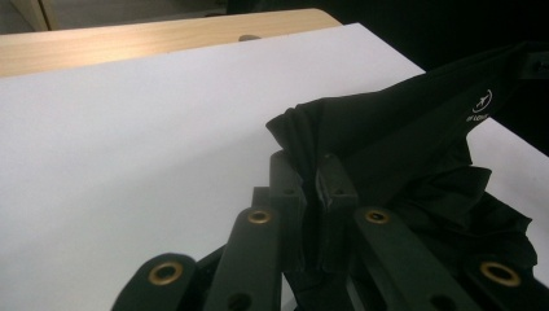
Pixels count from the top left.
Is point (96, 158) at less than 40 cm from the camera? -> yes
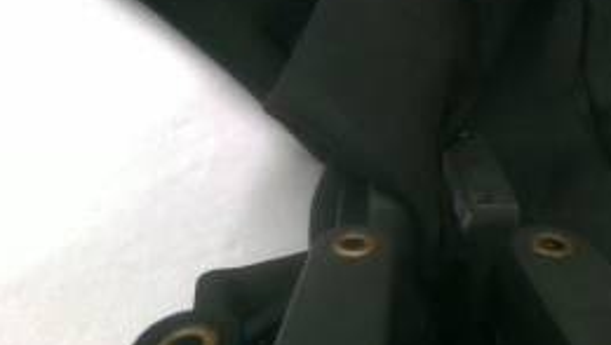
Is point (440, 48) at less than 20 cm from the camera? -> yes
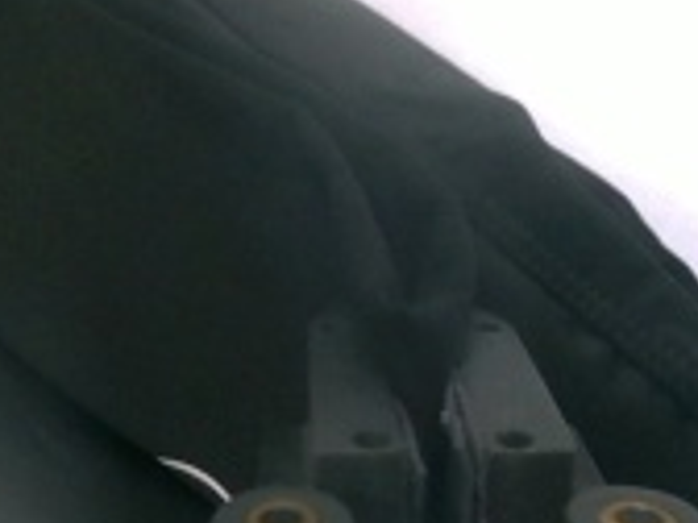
Is point (10, 159) at less than 10 cm from the camera? -> no
